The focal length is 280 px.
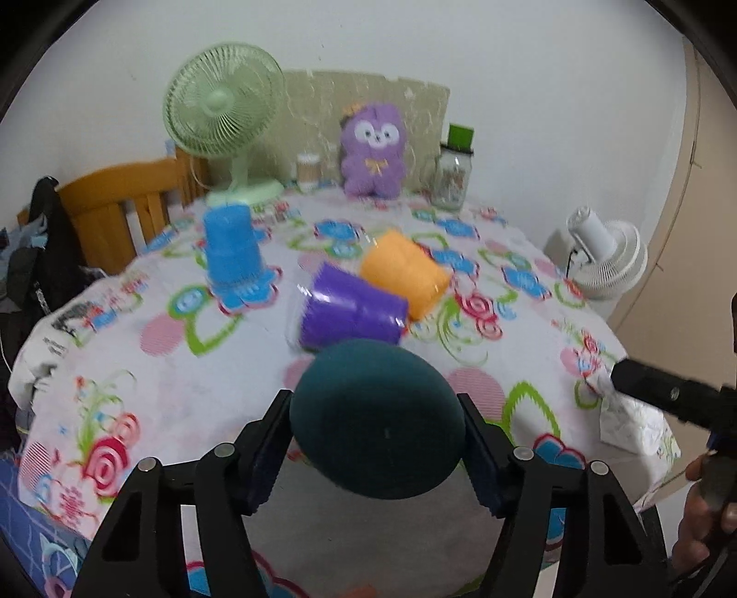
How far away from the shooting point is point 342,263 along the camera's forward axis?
1.118ft

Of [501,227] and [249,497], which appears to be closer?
[249,497]

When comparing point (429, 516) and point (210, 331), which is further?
point (210, 331)

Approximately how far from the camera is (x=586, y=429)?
0.189 metres

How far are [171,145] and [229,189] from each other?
0.266 m

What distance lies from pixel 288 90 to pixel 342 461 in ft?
2.264

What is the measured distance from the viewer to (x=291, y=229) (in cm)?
40.2

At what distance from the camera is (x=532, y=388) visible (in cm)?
22.3

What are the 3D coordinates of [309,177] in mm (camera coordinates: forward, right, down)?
(570, -139, -323)

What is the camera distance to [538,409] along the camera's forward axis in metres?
0.206

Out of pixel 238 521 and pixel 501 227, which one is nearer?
pixel 238 521

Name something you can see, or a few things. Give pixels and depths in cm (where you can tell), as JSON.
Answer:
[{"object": "purple plush toy", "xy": [372, 151], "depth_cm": 49.7}, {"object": "glass jar", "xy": [454, 177]}, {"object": "purple cup", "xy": [353, 310], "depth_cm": 19.4}, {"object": "blue cup", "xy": [230, 244], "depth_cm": 25.6}, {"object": "teal cup", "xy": [376, 419], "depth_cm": 8.4}, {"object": "orange cup", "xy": [405, 271], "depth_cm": 24.6}]

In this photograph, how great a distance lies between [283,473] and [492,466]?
0.442 ft

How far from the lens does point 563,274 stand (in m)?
0.413

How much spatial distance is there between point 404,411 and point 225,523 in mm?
60

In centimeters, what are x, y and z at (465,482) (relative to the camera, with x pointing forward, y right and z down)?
(15.8, 6.2, 10.7)

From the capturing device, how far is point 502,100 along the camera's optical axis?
49.1cm

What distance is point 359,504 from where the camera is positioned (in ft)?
0.474
